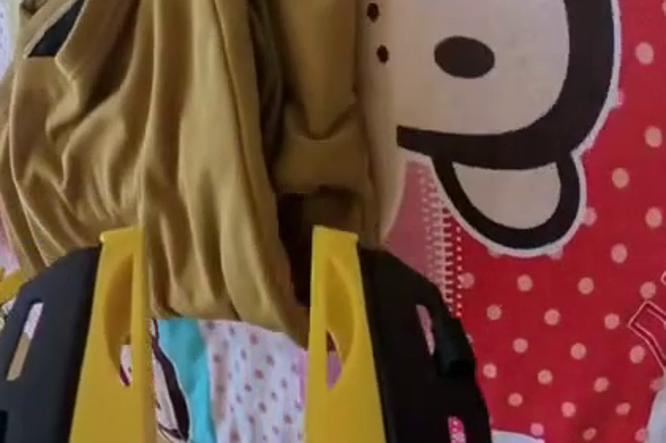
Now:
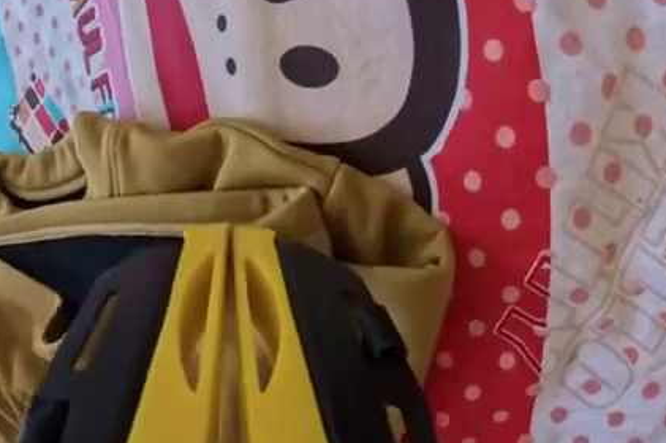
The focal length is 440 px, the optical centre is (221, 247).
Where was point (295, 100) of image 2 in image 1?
[447, 90]
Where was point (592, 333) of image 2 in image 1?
out of view
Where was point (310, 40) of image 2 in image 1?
[466, 32]
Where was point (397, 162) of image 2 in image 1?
[546, 156]
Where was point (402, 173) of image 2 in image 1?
[550, 167]
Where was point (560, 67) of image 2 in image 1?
out of view
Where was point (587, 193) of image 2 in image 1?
out of view
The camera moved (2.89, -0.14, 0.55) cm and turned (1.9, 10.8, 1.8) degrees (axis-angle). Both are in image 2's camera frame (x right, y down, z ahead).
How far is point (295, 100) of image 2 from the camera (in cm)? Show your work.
Match in image 1: (447, 90)
Lens distortion: too large to triangulate
Depth by eye: about 16.0 cm
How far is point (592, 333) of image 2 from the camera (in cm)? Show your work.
Match in image 1: out of view, so can't triangulate
Depth by eye: about 12.3 cm
